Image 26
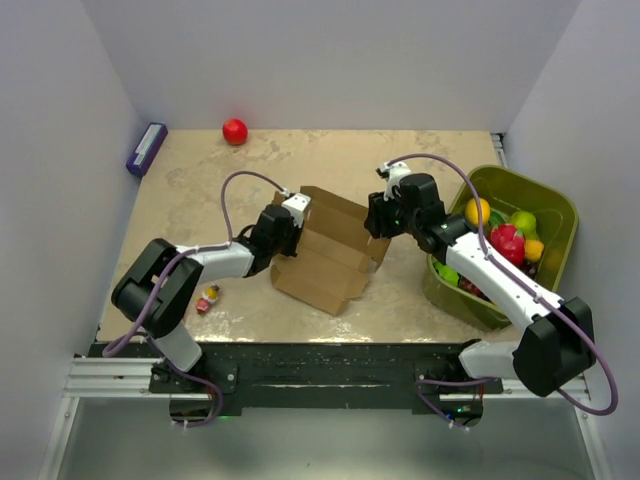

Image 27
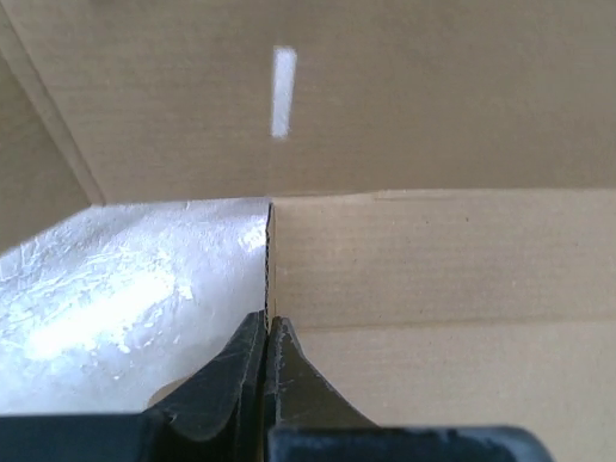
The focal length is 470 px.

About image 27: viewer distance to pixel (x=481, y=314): 0.178 meters
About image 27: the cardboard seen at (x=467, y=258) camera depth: 0.176 meters
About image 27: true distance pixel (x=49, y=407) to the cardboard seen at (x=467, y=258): 0.163 meters
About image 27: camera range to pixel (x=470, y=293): 0.177 meters
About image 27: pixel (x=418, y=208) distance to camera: 0.173 meters
